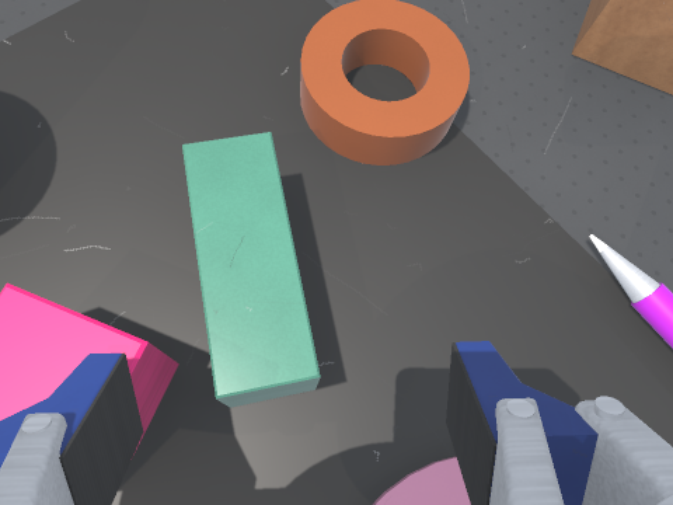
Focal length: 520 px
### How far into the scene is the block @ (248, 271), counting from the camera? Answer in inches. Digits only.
5.5

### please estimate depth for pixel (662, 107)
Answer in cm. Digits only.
21.5

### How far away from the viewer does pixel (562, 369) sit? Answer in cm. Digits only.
17.2

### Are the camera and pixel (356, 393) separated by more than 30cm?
no

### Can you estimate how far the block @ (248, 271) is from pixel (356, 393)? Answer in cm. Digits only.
5.5

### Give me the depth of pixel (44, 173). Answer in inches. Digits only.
7.1

